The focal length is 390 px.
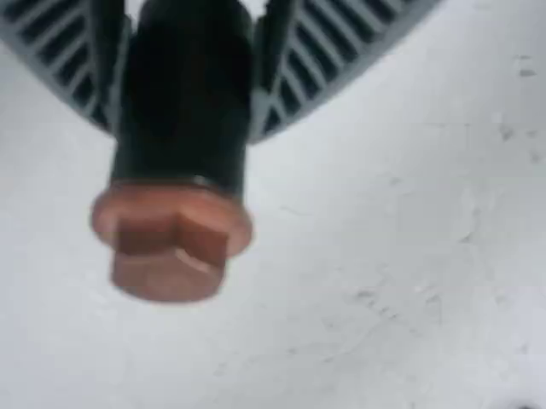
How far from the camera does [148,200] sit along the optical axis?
0.09m

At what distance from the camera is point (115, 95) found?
0.371 ft

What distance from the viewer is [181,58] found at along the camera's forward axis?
11.0 cm

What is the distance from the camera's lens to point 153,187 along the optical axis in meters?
0.09

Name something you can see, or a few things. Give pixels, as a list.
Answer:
- black sleeve (183, 94)
